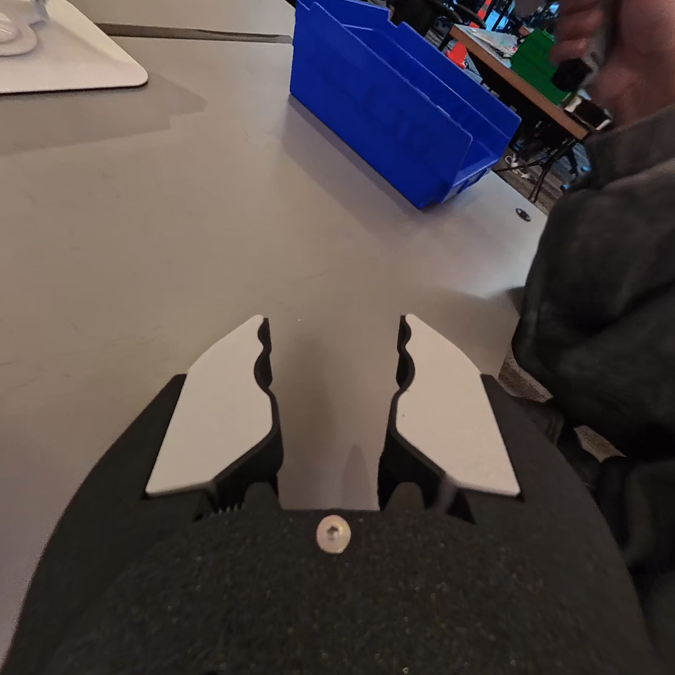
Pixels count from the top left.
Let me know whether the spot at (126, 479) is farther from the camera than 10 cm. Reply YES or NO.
NO
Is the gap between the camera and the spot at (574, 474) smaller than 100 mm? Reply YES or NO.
YES
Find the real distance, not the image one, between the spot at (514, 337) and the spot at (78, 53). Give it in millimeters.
567
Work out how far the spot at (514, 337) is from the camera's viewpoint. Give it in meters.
0.358
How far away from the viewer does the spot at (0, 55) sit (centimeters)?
24.4
